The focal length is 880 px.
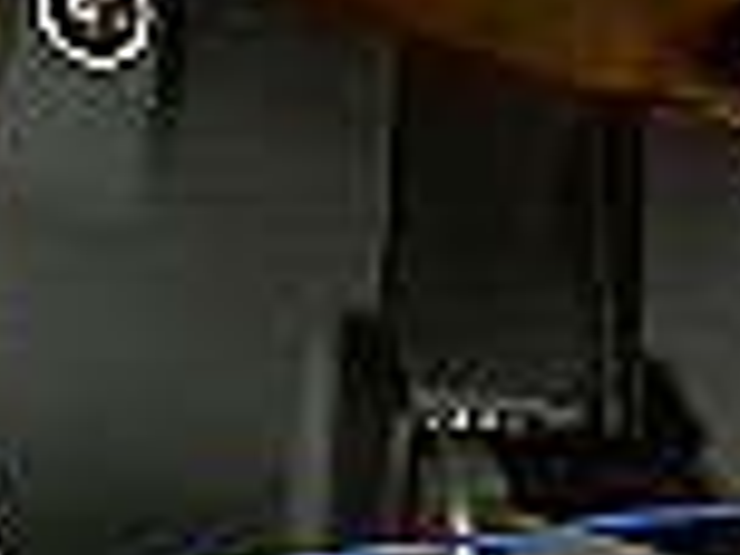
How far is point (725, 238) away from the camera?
0.62 meters

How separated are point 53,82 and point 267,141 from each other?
0.11m

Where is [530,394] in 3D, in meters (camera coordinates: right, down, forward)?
(0.103, 0.075, 0.566)

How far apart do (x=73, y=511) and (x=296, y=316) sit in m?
0.14

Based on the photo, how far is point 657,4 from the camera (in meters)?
0.97

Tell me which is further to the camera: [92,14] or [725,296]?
[725,296]

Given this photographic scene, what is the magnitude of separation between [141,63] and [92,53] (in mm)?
25

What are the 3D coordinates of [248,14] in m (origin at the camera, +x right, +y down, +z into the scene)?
(-0.067, -0.144, 0.484)

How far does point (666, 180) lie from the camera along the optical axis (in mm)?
604

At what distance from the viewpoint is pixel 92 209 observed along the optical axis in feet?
1.45

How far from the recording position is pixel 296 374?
0.47 meters

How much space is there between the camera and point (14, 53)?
0.43 m

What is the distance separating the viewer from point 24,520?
41.4 centimetres

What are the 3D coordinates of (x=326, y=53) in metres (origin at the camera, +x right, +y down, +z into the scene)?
(-0.025, -0.127, 0.500)

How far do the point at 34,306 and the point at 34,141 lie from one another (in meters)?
0.08

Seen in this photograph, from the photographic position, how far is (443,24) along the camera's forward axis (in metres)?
0.86

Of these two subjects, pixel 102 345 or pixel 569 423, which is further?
pixel 569 423

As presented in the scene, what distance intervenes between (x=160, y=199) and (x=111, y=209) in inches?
0.98

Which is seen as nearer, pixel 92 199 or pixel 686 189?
pixel 92 199

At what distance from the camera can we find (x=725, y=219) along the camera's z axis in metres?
0.62

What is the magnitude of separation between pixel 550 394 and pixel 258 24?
0.962 feet
